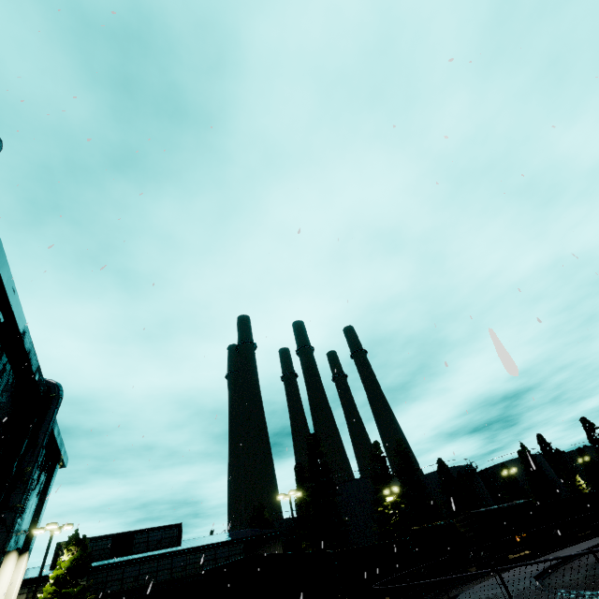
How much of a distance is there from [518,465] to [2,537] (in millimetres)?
82058

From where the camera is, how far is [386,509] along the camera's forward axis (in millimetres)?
39125

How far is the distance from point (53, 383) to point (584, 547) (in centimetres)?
4781

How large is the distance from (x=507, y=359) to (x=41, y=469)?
114 feet

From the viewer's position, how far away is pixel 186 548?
28.2 metres

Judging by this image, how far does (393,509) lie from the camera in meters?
39.2

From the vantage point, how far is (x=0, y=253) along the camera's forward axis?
13.0 metres

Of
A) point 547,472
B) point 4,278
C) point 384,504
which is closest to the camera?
point 4,278

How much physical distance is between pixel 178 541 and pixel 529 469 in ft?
204

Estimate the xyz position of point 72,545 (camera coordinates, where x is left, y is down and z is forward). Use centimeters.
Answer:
(1762, 1907, 2325)

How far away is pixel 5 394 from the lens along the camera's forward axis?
674 inches

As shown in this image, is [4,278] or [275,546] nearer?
[4,278]

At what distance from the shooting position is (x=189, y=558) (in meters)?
28.0

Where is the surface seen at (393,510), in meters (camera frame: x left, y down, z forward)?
(-12.19, 27.35, 38.81)

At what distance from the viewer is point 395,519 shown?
37500 mm

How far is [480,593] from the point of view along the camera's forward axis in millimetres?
19984

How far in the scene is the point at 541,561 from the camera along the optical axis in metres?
4.45

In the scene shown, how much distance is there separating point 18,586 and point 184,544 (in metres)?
14.7

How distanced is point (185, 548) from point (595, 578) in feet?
99.8

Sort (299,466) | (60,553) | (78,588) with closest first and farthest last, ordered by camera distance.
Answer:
(78,588) < (60,553) < (299,466)

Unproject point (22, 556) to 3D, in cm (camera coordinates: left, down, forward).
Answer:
(2045, 1899, 2214)

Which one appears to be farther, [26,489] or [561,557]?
[26,489]

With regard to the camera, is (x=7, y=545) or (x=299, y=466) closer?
(x=7, y=545)
